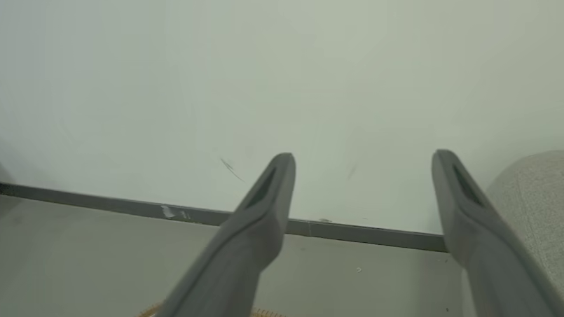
1. How much distance separates the camera from point column 211, row 181? Use a full sentence.
In camera coordinates, point column 211, row 181 has a depth of 76cm.
2. Range to point column 537, row 233? Use a full sentence.
The distance from the camera to point column 537, row 233 is 27cm.
3. Please compare point column 76, row 104 and point column 306, row 158 and say which is nearer to the camera. Use a full sentence.
Point column 76, row 104 and point column 306, row 158 differ in depth, and the closer of them is point column 306, row 158.
4. Answer this for the image: point column 255, row 46 closer to the camera than point column 506, row 178? Answer yes or no.
No
